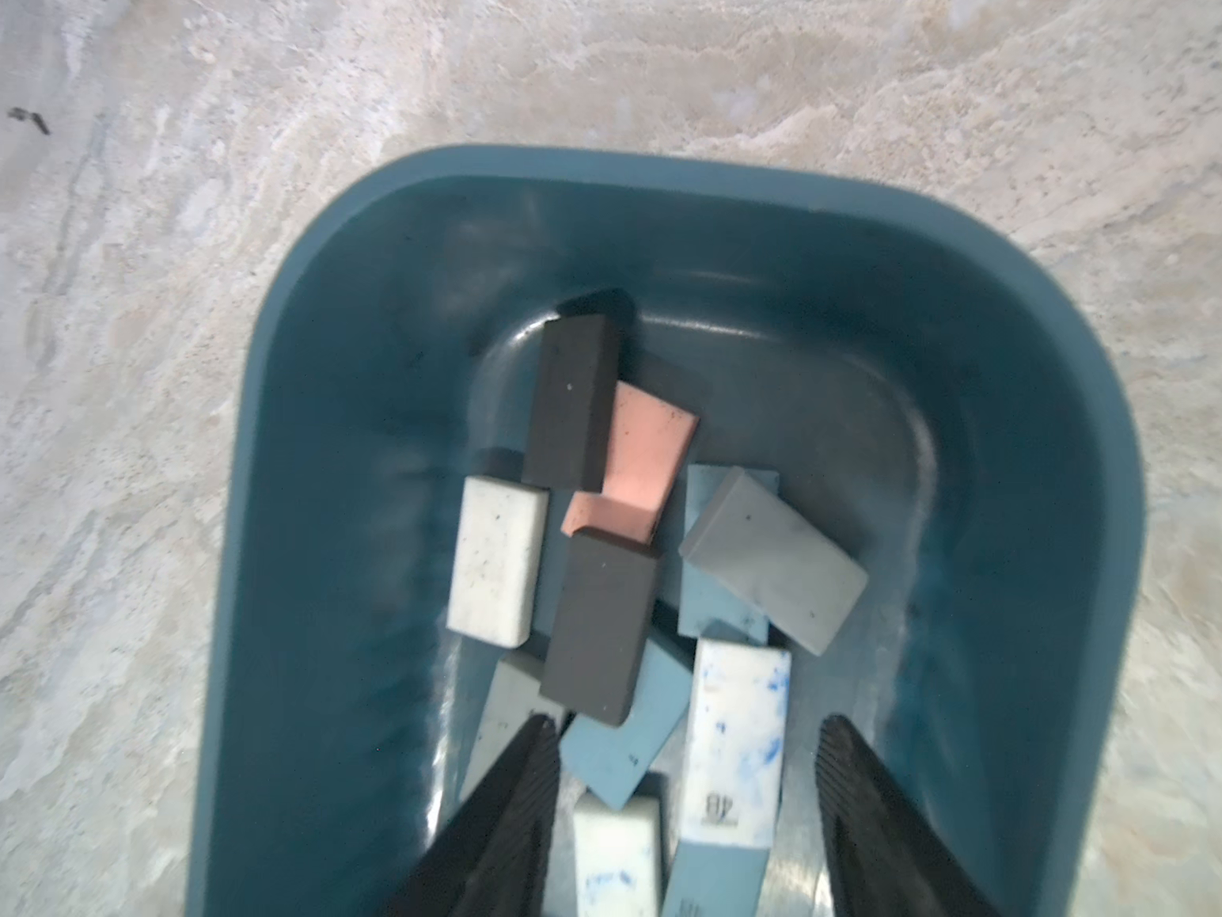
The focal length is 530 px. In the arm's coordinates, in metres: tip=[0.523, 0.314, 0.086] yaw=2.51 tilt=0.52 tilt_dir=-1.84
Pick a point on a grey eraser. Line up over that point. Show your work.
Grey eraser: at (771, 579)
Spot straight below the gripper: (728, 653)
Offset right in the image ~ 0.010 m
Offset up in the image ~ 0.020 m
Image right, in the arm's axes = (cos(yaw), sin(yaw)) = (cos(2.51), sin(2.51)) = (-0.807, 0.590)
Image up, in the arm's axes = (-sin(yaw), cos(yaw)) = (-0.590, -0.807)
Move = offset right * image right + offset up * image up = 0.010 * (-0.807, 0.590) + 0.020 * (-0.590, -0.807) = (-0.020, -0.010) m
Target = tip + move = (0.523, 0.314) + (-0.020, -0.010) = (0.503, 0.304) m
Length of the move = sqrt((-0.020)**2 + (-0.010)**2) = 0.022 m
Lined up before moving (within 0.02 m)? 0.022 >= 0.02, so no
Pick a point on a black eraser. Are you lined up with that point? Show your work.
Black eraser: at (578, 404)
Spot straight below the gripper: (728, 653)
Offset right in the image ~ -0.041 m
Offset up in the image ~ 0.061 m
Image right, in the arm's axes = (cos(yaw), sin(yaw)) = (cos(2.51), sin(2.51)) = (-0.807, 0.590)
Image up, in the arm's axes = (-sin(yaw), cos(yaw)) = (-0.590, -0.807)
Move = offset right * image right + offset up * image up = -0.041 * (-0.807, 0.590) + 0.061 * (-0.590, -0.807) = (-0.003, -0.073) m
Target = tip + move = (0.523, 0.314) + (-0.003, -0.073) = (0.520, 0.241) m
Length of the move = sqrt((-0.003)**2 + (-0.073)**2) = 0.073 m
Lined up (within 0.02 m)? 0.073 >= 0.02, so no
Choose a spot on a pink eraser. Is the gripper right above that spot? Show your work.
Pink eraser: at (649, 453)
Spot straight below the gripper: (728, 653)
Offset right in the image ~ -0.023 m
Offset up in the image ~ 0.049 m
Image right, in the arm's axes = (cos(yaw), sin(yaw)) = (cos(2.51), sin(2.51)) = (-0.807, 0.590)
Image up, in the arm's axes = (-sin(yaw), cos(yaw)) = (-0.590, -0.807)
Move = offset right * image right + offset up * image up = -0.023 * (-0.807, 0.590) + 0.049 * (-0.590, -0.807) = (-0.010, -0.053) m
Target = tip + move = (0.523, 0.314) + (-0.010, -0.053) = (0.513, 0.261) m
Length of the move = sqrt((-0.010)**2 + (-0.053)**2) = 0.054 m
Lined up (within 0.02 m)? 0.054 >= 0.02, so no
